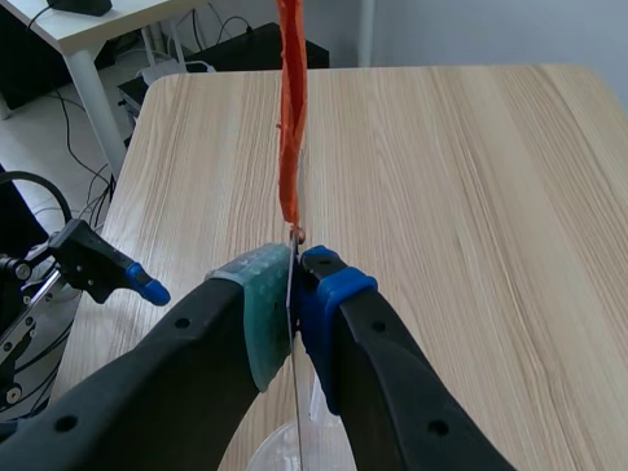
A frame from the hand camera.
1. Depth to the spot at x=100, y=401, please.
6.8 cm
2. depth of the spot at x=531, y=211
50.4 cm
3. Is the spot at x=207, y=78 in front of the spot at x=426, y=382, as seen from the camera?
No
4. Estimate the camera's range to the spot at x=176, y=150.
58.9 cm
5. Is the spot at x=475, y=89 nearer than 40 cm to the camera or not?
No
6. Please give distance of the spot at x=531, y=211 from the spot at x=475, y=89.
22.7 cm
